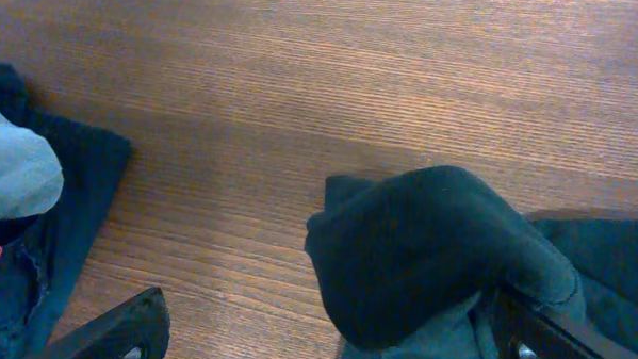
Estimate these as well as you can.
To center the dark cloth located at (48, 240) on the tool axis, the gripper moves 14.3cm to the left and 3.1cm down.
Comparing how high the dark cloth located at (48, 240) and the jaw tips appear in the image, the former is higher.
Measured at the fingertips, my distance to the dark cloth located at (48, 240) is 16.3cm.
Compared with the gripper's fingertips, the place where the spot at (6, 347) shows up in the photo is lower.
